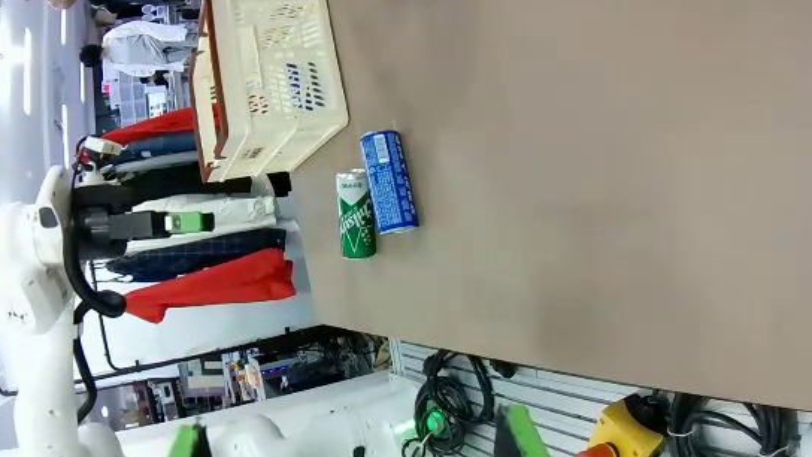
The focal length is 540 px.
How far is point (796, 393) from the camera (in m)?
0.258
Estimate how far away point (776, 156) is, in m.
0.253
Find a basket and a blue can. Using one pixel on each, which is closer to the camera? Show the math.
Basket: at (264, 67), depth ≈ 80.0 cm
Blue can: at (390, 184), depth ≈ 67.6 cm
Depths: 67.6 < 80.0
Answer: blue can
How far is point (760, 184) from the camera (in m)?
0.268
